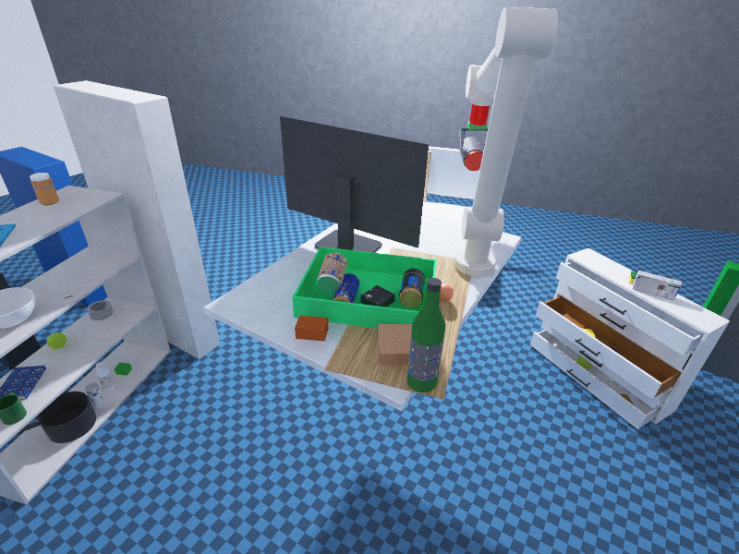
Guess how far the box at (393, 343) is from the lens. -> 1.17m
i need the depth for the bottle at (427, 342) -> 0.99m
checking depth order, pixel (374, 246) or the block at (311, 328) nearer the camera? -> the block at (311, 328)
Does the can at (332, 272) sit beyond the 0.67m mark from the camera? -> yep
please estimate depth for pixel (397, 355) -> 1.14m
